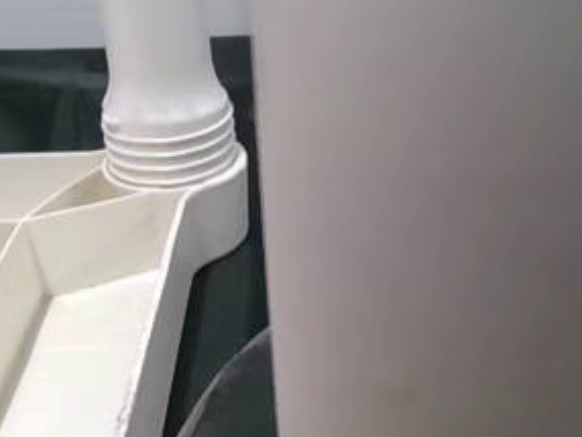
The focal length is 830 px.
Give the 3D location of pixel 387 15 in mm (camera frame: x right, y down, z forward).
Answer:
(5, -11, 46)

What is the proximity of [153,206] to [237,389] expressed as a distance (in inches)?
11.33

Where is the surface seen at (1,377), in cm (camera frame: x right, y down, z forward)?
(-9.8, 5.5, 29.9)

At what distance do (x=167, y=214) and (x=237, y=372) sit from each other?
0.929 feet

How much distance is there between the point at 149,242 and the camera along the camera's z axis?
0.36m

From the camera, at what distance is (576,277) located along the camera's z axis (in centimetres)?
4.6

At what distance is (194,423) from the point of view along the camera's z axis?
0.235 ft

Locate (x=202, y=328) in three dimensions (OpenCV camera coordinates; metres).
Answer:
(-0.032, 0.042, 0.320)

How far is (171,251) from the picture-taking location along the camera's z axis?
32.1 cm

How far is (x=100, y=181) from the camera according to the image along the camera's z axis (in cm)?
37.6

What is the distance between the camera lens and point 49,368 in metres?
0.31

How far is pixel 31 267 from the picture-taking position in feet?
1.14

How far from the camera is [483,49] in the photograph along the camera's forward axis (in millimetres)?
43

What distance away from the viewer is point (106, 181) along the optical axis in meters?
0.37
